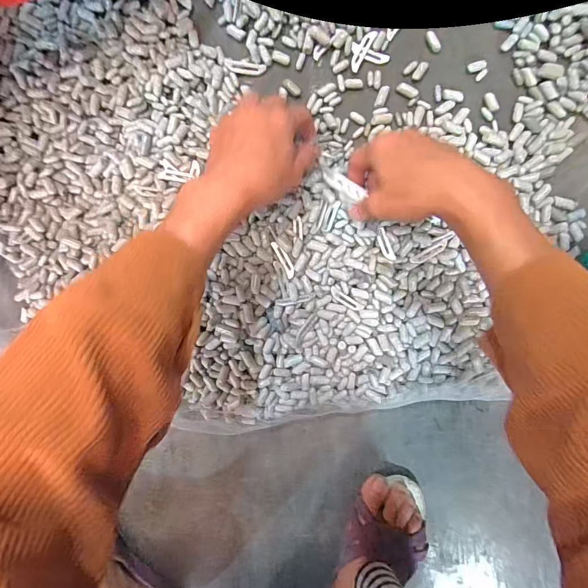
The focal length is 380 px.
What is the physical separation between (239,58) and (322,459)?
0.435 metres

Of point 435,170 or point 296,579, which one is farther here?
point 296,579

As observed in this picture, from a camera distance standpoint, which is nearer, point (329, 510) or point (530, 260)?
point (530, 260)

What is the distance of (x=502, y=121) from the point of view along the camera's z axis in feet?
1.238

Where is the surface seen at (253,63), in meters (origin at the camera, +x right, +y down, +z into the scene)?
(-0.041, -0.231, 0.384)

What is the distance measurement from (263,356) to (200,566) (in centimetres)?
28.6

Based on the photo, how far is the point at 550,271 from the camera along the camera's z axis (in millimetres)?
214

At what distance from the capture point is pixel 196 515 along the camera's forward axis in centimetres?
45.1

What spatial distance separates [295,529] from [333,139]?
1.435 feet

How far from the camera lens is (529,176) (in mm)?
369

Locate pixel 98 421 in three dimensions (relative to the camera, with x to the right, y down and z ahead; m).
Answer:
(-0.102, 0.067, 0.200)

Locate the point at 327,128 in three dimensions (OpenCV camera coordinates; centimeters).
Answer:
(3.4, -16.7, 38.7)

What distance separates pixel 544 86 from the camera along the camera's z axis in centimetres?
36.7

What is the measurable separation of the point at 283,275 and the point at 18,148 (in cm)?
30.3

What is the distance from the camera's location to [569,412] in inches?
7.87

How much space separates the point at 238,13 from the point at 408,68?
6.88 inches

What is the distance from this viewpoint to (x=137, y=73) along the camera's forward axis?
1.257 feet

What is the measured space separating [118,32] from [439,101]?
0.325 meters

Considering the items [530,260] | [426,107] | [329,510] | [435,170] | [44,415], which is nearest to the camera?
[44,415]

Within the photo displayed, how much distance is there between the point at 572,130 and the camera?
37.2cm

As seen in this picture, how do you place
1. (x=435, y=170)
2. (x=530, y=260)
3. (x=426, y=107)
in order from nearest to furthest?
(x=530, y=260), (x=435, y=170), (x=426, y=107)

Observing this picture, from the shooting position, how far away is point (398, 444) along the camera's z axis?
430mm

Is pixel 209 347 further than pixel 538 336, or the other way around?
pixel 209 347
